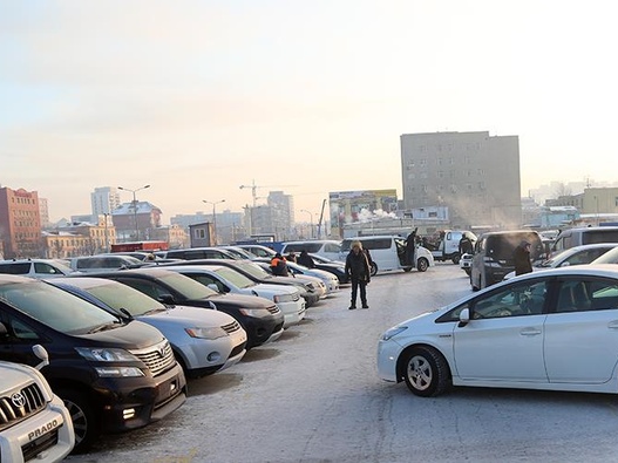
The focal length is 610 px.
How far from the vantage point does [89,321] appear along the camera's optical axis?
22.1 feet

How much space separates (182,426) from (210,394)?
4.50ft

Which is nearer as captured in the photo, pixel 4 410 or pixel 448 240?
pixel 4 410

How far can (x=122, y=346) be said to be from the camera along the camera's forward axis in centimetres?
611

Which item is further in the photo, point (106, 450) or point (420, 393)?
point (420, 393)

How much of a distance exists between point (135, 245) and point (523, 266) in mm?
29745

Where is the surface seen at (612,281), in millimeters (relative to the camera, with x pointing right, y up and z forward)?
(3154, -524, 6199)

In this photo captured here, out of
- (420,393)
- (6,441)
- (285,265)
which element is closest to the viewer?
(6,441)

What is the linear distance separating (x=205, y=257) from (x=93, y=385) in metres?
18.7

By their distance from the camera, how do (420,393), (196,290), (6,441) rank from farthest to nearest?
(196,290) > (420,393) > (6,441)

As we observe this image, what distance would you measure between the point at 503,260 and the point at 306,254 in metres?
9.10

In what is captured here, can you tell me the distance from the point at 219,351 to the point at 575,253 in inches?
366

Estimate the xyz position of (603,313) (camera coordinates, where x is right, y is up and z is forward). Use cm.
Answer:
(298, -83, 605)

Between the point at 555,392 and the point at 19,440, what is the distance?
17.7 ft

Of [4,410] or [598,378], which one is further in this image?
[598,378]

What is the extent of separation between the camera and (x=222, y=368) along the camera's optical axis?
27.5ft

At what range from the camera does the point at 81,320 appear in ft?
21.9

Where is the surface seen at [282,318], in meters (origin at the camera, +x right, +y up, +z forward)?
(-0.49, -1.59, 11.21)

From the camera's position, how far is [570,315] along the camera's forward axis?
243 inches

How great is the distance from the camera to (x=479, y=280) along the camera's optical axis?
17.0 m

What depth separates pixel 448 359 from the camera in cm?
680

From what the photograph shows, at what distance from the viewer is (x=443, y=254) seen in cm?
3620

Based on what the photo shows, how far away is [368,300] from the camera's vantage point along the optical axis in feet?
59.8
